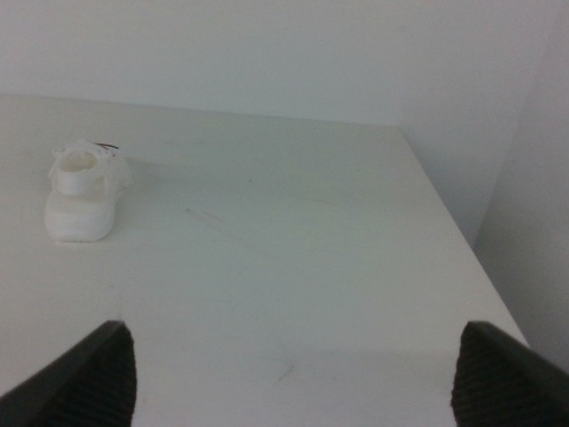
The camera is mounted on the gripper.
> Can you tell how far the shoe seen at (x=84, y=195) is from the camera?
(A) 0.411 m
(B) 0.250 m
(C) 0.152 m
(A)
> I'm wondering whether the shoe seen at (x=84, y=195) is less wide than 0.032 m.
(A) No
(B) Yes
(A)
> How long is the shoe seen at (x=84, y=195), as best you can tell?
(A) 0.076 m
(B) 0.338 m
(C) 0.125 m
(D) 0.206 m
(A)
